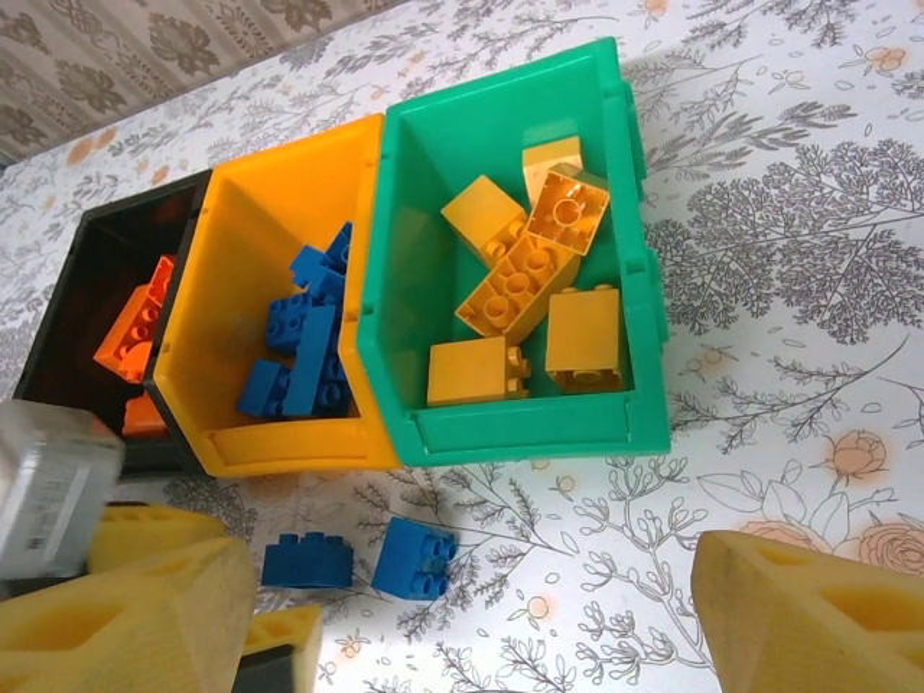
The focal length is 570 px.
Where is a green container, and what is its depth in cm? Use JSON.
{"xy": [529, 426], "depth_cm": 23.7}
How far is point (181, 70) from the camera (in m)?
0.594
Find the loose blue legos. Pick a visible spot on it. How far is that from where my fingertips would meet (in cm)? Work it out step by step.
Where the fingertips would meet: pixel (473, 560), depth ≈ 9.3 cm
Loose blue legos: pixel (308, 560), depth ≈ 26.7 cm
Forward = object depth - fingertip depth = 26.7 - 9.3 = 17.4 cm
Right of the fingertips ≈ -7.6 cm
Down from the fingertips ≈ 6.6 cm
Distance = √(forward² + right² + down²) = √(17.4² + (-7.6)² + 6.6²) = 20.1 cm
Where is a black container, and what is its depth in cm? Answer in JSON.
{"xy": [58, 347], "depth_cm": 35.0}
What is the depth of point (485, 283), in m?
0.292
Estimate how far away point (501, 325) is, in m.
0.284
